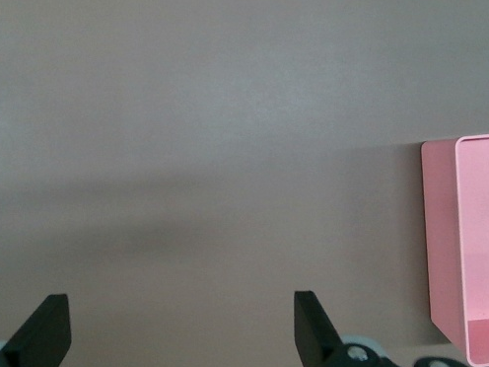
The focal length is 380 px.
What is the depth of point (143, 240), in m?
0.612
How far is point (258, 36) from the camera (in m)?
0.591
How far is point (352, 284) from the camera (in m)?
0.615
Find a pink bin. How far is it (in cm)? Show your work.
Location: (473, 174)
Edges: (472, 136), (472, 364)
Apparent size = 364 − 136 = 228 px
True size ≈ 33.1 cm
Distance = focal length × true size ÷ apparent size = 380 × 33.1 ÷ 228 = 55.2 cm
